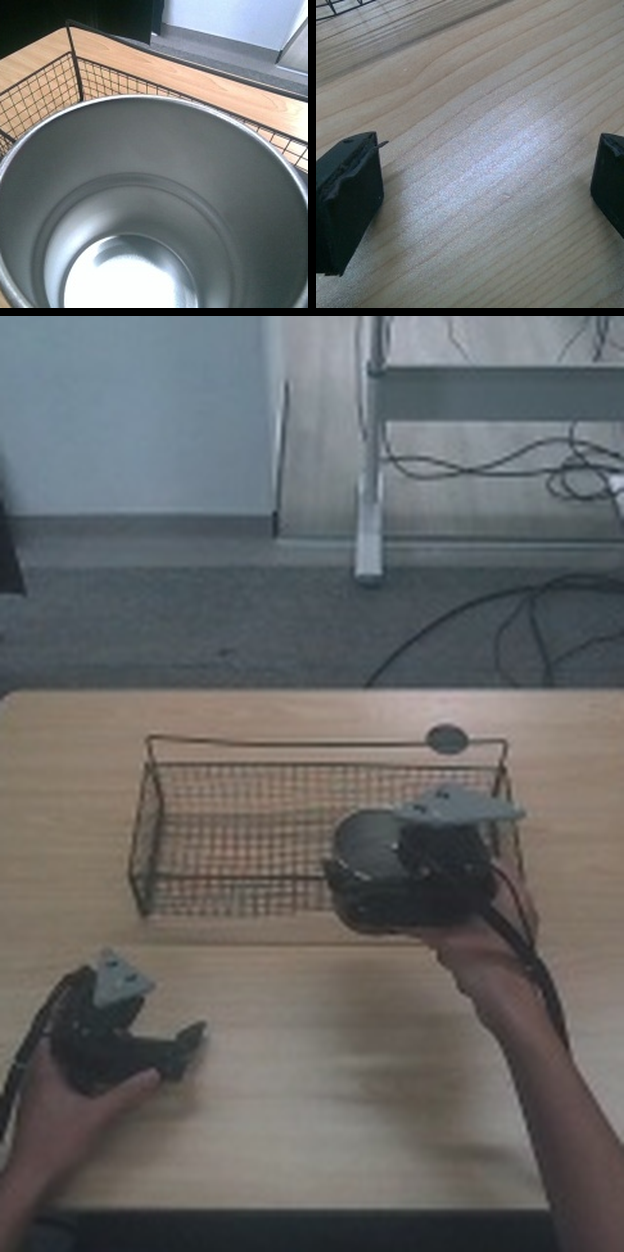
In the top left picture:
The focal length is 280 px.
3D dist the point at 274,59 to the point at 262,99 - 1.44 m
the point at 18,91 → the point at 267,67 length - 1.56 m
the point at 289,81 depth estimate - 1.59 m
